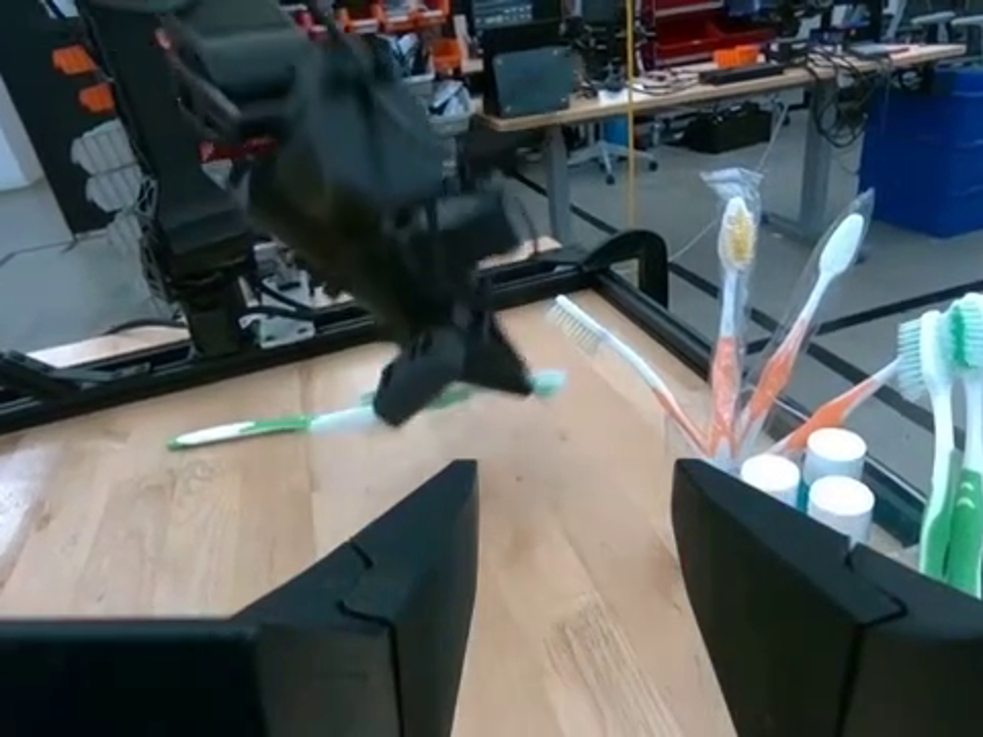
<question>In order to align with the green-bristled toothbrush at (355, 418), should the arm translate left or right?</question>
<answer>left</answer>
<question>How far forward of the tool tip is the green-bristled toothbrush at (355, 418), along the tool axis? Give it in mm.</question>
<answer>379 millimeters</answer>
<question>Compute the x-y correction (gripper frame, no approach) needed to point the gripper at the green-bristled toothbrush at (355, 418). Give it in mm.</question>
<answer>left 135 millimeters; down 164 millimeters</answer>
